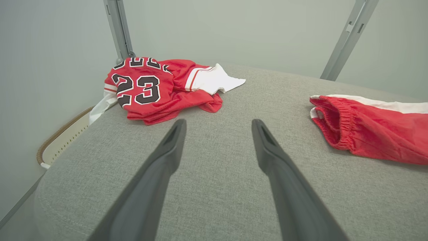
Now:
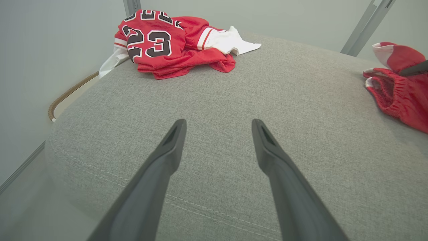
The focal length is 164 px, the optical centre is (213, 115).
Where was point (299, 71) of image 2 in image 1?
[282, 105]
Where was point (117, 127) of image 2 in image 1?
[108, 181]
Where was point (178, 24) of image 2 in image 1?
[165, 68]
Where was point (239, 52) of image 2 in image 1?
[225, 90]
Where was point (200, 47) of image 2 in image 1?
[187, 88]
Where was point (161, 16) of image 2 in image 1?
[149, 63]
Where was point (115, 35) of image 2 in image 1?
[105, 81]
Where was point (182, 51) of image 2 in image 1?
[171, 93]
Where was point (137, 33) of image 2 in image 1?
[126, 80]
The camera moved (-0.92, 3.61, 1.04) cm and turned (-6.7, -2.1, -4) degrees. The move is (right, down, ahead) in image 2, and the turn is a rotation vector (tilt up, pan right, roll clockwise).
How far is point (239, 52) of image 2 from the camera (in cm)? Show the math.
Same point in image 1: (225, 90)
Lens distortion: small
With the camera's turn undone = (225, 90) rotated by (6.7, 2.1, 4) degrees = (234, 71)
Disparity in y = 71 - 52 = 19 px
Pixels from centre = 71 - 115 = -44 px
Depth = (focal length * move down - pixels from centre * move ahead) / disparity = (164 * 3.61 - (-44) * 1.04) / 19 = (592.04 - (-45.76)) / 19 = 637.8 / 19 = 33.6 cm
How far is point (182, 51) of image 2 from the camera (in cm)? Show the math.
Same point in image 1: (171, 93)
Lens distortion: small
With the camera's turn undone = (171, 93) rotated by (6.7, 2.1, 4) degrees = (179, 71)
Disparity in y = 71 - 51 = 20 px
Pixels from centre = 71 - 115 = -44 px
Depth = (focal length * move down - pixels from centre * move ahead) / disparity = (164 * 3.61 - (-44) * 1.04) / 20 = (592.04 - (-45.76)) / 20 = 637.8 / 20 = 31.9 cm
